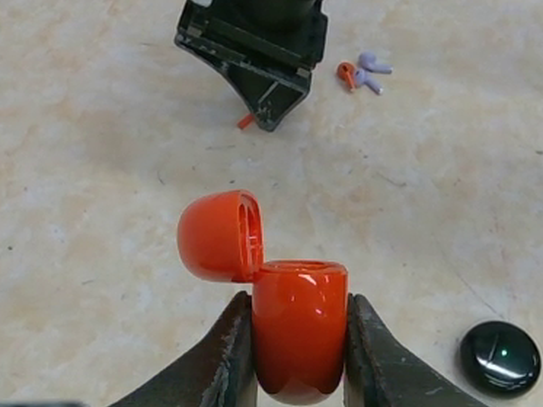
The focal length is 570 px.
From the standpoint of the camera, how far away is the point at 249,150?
475 mm

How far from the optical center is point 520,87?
0.499m

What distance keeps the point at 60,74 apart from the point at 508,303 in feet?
1.449

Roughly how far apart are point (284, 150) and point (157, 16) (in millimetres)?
231

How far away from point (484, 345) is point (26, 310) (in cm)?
30.5

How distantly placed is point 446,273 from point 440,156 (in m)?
0.111

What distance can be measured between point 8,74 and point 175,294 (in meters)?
0.304

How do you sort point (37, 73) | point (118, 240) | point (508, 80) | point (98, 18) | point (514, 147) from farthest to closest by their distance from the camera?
1. point (98, 18)
2. point (37, 73)
3. point (508, 80)
4. point (514, 147)
5. point (118, 240)

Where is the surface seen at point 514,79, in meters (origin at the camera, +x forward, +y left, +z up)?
(0.506, -0.219, 0.112)

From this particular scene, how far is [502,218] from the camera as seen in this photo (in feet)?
1.363

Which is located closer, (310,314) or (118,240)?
(310,314)

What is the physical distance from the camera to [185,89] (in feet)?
1.726

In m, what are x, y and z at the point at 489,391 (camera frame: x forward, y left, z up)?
(0.325, -0.130, -0.112)

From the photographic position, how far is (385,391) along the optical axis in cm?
8.2

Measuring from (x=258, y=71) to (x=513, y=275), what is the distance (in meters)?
0.229

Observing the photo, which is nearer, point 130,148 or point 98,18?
point 130,148

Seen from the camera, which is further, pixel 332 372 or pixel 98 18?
pixel 98 18

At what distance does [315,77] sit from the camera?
52.3 cm

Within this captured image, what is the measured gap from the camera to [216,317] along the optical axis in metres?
0.383

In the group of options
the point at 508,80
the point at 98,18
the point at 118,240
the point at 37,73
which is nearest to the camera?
the point at 118,240

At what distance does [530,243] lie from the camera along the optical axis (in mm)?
400

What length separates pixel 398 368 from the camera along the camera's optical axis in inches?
3.64

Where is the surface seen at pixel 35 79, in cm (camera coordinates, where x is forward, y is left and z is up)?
(54.8, 22.0, 11.6)
